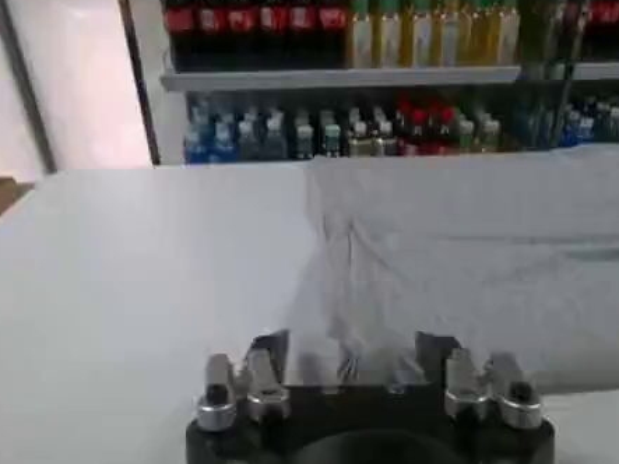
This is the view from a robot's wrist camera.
| the surface at (x=376, y=200) depth (from camera) | 15 in |
| Distance (the surface at (x=587, y=317), the counter at (x=74, y=303)) | 12 in |
| the surface at (x=227, y=102) depth value | 52 in |
| depth to the surface at (x=25, y=182) | 75 in |
| d(the surface at (x=429, y=158), the surface at (x=227, y=102)) | 39 in |
| sensor-to-counter at (x=74, y=303) distance | 11 in |
